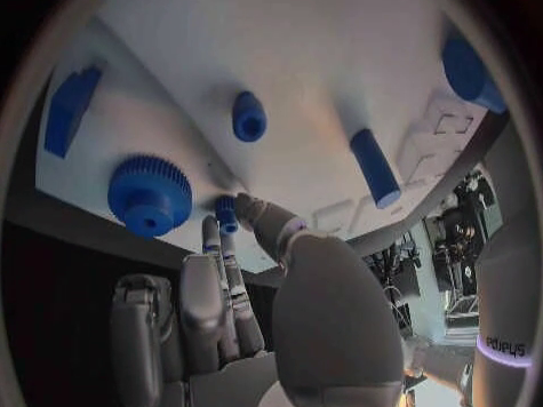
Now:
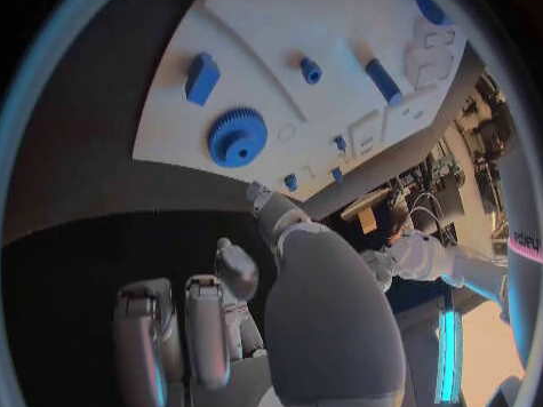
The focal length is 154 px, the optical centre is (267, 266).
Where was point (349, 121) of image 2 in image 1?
[315, 206]
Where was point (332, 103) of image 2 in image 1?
[293, 179]
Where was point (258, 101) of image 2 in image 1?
[178, 152]
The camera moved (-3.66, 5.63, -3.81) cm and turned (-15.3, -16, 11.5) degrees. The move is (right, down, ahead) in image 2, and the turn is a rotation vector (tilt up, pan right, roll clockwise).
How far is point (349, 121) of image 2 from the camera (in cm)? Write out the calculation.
Same point in image 1: (315, 206)
Lens distortion: too large to triangulate
Estimated depth ≈ 16.4 cm
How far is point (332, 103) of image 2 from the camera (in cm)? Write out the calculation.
Same point in image 1: (293, 179)
Lens distortion: too large to triangulate
Estimated depth ≈ 12.4 cm
